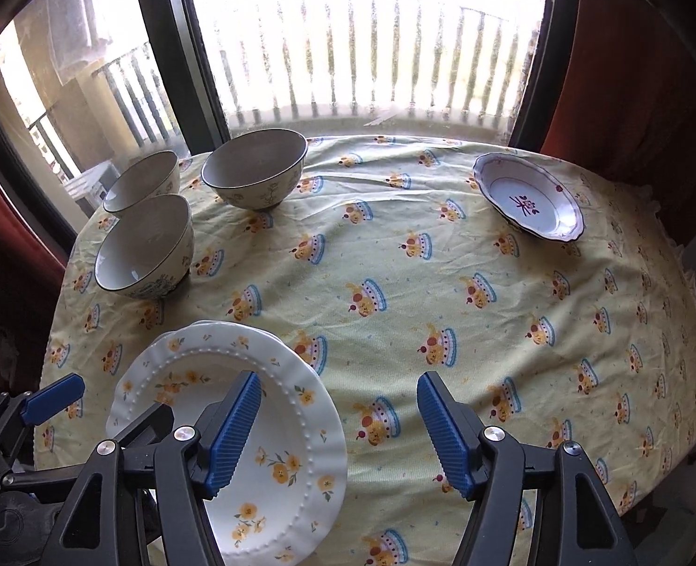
Operator: The small shallow dish at [530, 195] is how far from the spot at pixel [525, 195], in mm? A rough figure will do. Tell me briefly.
Robot: Close to 11 millimeters.
Operator: From the camera, how far is the round table at [434, 272], in mm? A rough figure will do. Tell me briefly.
Robot: 287 millimeters, roughly.
Operator: What's the camera depth reading for the spot at pixel [401, 542], in mm? A rough figure will do. Tell me briefly.
Robot: Close to 153 millimeters.
